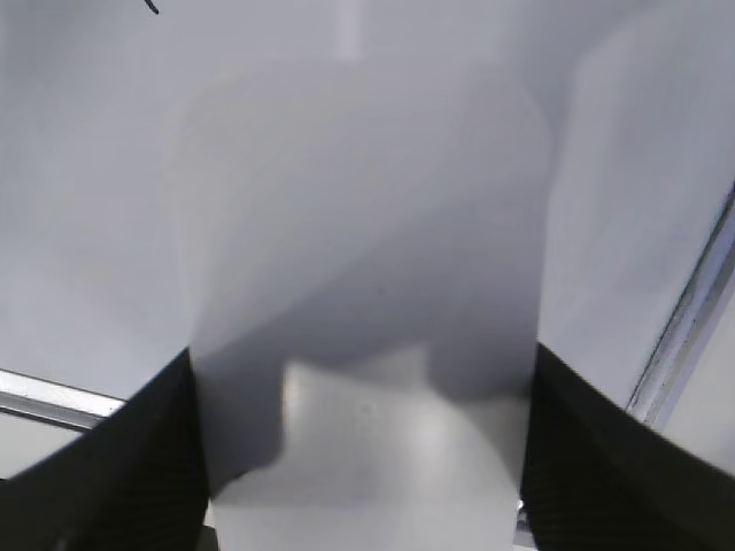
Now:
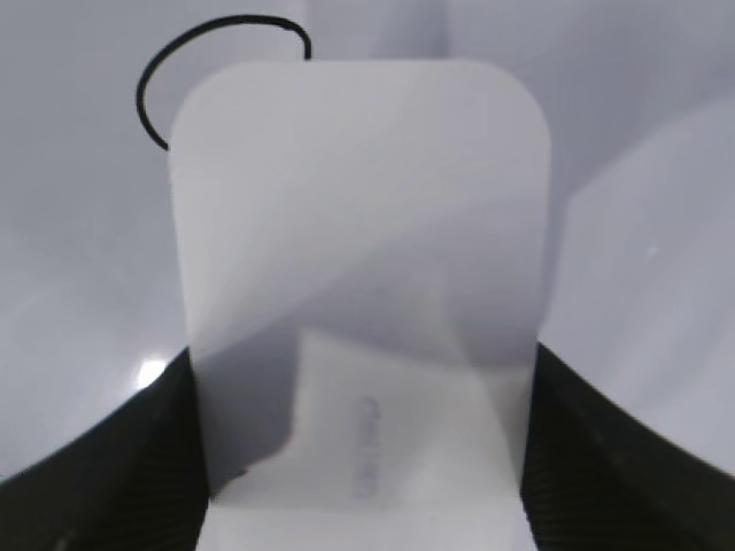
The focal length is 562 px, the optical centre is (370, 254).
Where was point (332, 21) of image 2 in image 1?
out of view
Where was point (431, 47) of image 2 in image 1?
out of view
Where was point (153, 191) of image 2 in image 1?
out of view
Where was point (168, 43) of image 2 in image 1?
out of view
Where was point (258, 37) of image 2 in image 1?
out of view
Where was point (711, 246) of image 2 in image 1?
out of view
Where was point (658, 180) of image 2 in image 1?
out of view
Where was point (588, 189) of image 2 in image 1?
out of view
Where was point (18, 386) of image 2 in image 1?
out of view
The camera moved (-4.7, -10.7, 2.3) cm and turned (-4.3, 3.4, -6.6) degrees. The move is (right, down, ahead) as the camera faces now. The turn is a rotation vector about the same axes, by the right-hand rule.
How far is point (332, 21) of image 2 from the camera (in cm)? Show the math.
Match in image 1: out of view, so can't triangulate
Depth: about 15.0 cm
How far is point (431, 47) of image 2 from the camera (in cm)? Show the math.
Match in image 1: out of view, so can't triangulate
Depth: about 15.3 cm
